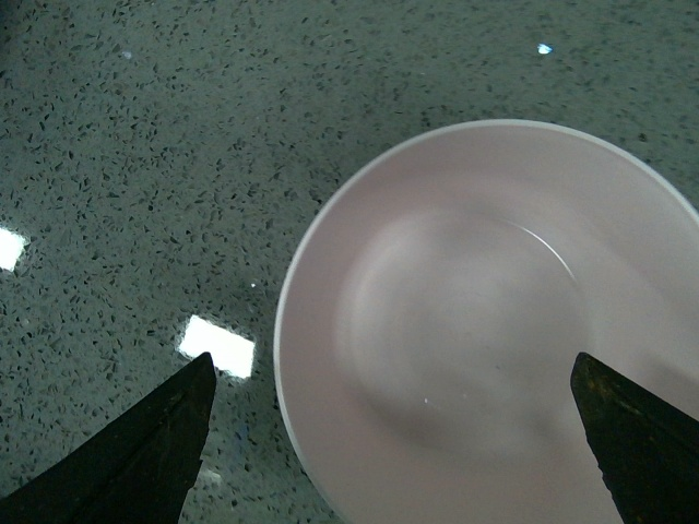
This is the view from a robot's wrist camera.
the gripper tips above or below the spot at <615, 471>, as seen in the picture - Above.
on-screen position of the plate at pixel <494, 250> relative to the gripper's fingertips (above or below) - Above.
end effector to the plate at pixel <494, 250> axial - 5.8 cm.
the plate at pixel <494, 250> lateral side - Right.
